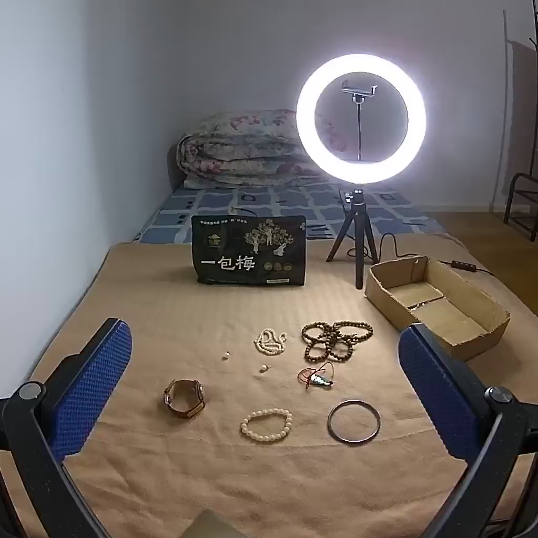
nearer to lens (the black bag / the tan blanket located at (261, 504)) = the tan blanket
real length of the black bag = 235 mm
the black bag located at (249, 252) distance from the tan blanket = 477 mm
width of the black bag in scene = 145 mm
